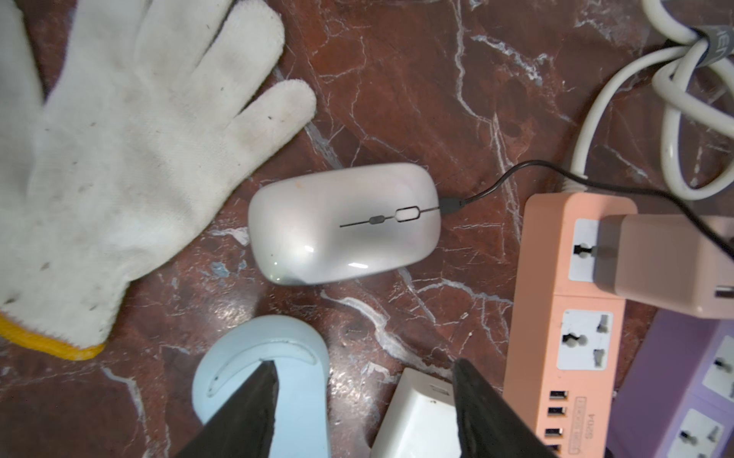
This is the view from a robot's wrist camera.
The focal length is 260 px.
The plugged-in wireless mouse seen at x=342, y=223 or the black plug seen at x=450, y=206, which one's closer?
The plugged-in wireless mouse, it seems.
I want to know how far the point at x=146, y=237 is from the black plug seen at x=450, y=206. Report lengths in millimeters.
Somewhere around 173 millimetres.
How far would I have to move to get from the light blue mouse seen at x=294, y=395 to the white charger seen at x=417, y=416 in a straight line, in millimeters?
approx 72 millimetres
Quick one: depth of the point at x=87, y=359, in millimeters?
I'd say 136 millimetres.
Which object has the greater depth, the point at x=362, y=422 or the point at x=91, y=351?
My answer is the point at x=362, y=422.
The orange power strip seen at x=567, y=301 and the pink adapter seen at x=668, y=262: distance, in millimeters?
Around 46 millimetres.
